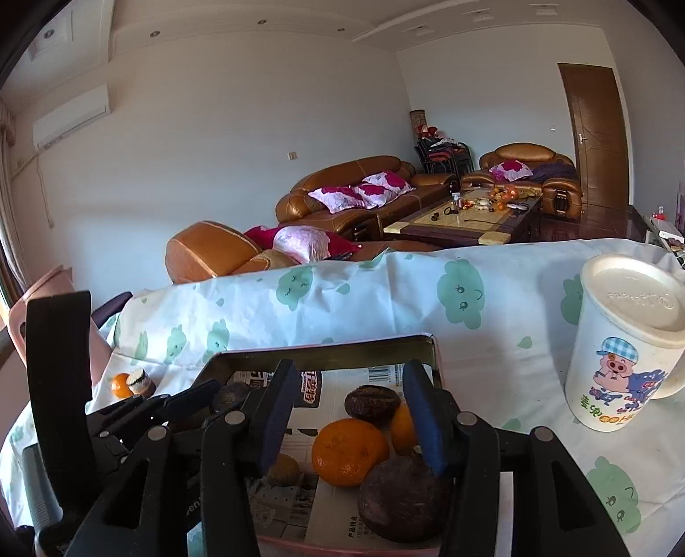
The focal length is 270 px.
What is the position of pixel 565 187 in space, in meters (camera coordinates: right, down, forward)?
(2.386, -1.033, 2.071)

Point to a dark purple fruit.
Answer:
(404, 499)

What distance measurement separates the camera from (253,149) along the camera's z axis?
2402mm

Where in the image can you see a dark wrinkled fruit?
(371, 403)

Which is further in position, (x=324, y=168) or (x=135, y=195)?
(x=324, y=168)

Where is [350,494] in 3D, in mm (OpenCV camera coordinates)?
(4, 133, 129)

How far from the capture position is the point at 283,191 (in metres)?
2.71

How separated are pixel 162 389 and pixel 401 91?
4839 millimetres

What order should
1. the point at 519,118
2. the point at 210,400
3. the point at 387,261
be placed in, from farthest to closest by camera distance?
the point at 519,118 → the point at 387,261 → the point at 210,400

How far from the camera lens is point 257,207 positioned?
254.3 cm

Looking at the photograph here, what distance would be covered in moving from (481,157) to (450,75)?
147.6 cm

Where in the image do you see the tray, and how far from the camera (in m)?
(327,352), 0.212 m

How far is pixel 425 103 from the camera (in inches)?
143.54

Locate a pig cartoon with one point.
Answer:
[616, 365]

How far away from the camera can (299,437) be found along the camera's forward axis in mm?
180

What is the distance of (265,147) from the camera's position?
2.48 m

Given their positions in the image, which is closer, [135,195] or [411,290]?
[411,290]

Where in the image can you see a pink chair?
(56, 283)

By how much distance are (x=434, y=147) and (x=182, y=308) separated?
4.00 meters

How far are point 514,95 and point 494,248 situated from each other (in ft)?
13.82

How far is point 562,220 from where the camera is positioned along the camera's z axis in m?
2.21

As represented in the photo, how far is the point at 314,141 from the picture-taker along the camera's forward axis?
2.84m
